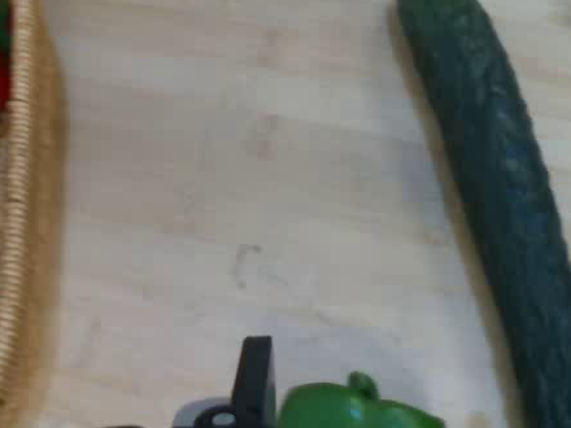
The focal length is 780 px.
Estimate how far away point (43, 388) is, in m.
0.382
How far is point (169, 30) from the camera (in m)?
0.442
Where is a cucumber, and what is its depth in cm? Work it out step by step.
Position in the image: (498, 170)
Opposite edges: (473, 234), (558, 209)
Size in pixels = sqrt((558 - 473)^2 + (234 - 209)^2) = 89 px
True size ≈ 3.7 cm
Depth = focal length * true size / size in pixels = 780 * 3.7 / 89 = 32.4 cm
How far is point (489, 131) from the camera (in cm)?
35.0
